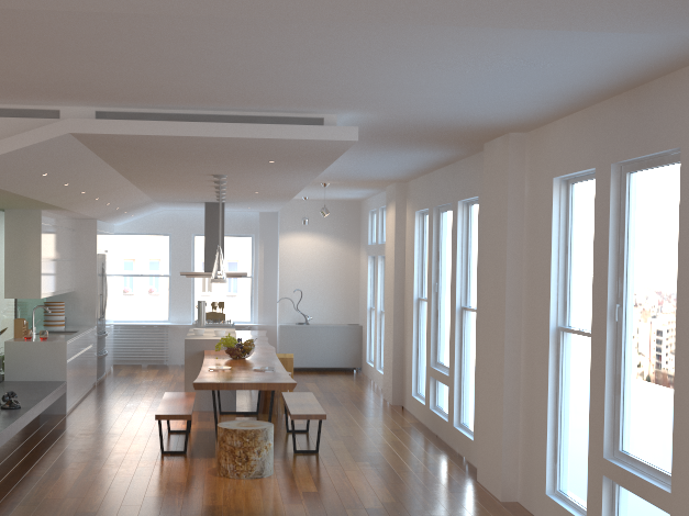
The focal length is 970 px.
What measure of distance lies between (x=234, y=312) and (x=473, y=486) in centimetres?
903

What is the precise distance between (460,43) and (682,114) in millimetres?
1232

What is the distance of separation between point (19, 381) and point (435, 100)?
22.2 feet

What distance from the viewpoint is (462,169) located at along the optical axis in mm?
9055

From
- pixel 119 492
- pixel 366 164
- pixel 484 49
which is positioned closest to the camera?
pixel 484 49

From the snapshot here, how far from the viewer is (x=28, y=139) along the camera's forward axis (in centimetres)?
599

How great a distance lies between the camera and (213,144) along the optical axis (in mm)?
6535

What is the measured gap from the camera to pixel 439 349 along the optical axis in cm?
1019

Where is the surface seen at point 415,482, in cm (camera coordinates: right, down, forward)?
(57, 179, 771)

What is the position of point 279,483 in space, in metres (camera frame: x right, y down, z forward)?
(-0.51, 1.77, 7.58)

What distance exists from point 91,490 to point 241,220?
9.09m

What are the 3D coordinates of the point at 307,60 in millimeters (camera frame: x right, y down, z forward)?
(-178, -933, 4654)

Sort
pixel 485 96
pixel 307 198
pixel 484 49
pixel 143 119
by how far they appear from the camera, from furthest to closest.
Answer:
pixel 307 198 → pixel 143 119 → pixel 485 96 → pixel 484 49

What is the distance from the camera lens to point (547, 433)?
6.53 m

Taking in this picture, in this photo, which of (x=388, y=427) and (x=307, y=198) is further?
(x=307, y=198)

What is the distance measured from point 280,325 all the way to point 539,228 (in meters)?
8.75

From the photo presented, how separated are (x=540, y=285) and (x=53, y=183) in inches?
161

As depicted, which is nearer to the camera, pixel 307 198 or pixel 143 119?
pixel 143 119

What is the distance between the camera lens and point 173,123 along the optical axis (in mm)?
6100

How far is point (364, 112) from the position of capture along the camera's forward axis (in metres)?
6.25

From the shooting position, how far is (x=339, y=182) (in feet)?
39.3

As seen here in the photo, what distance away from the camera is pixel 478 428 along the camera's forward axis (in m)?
7.80

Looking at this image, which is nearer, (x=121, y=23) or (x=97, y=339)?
(x=121, y=23)
